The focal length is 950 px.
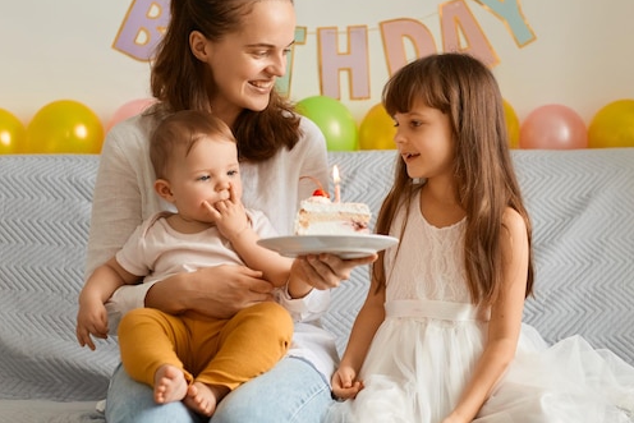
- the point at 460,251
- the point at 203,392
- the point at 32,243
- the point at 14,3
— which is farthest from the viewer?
the point at 14,3

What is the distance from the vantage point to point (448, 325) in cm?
170

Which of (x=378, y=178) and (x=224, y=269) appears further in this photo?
(x=378, y=178)

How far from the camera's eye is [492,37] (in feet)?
9.69

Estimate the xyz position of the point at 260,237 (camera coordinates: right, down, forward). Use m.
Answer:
(-0.10, 0.05, 1.73)

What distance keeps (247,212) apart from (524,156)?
0.95m

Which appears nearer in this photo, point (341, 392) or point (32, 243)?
point (341, 392)

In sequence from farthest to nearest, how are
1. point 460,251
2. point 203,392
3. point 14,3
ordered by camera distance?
point 14,3
point 460,251
point 203,392

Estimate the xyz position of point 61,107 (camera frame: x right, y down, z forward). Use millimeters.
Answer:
(-728, -296, 2731)

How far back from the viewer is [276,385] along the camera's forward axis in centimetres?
150

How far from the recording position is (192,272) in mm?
1646

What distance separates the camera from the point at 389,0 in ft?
9.74

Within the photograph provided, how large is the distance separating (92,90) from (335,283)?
5.45 feet

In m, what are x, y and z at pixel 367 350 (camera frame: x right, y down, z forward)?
(0.10, 0.26, 1.80)

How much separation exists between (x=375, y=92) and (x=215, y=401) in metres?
1.65

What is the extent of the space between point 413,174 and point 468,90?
19cm

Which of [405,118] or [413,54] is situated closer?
[405,118]

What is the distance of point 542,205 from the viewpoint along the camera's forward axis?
7.81ft

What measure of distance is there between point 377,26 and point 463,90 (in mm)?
1265

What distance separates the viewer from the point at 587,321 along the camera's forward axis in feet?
7.39

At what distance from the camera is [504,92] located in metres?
2.94

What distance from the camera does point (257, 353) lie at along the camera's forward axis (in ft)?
5.00

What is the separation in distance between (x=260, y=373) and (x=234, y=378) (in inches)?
2.0
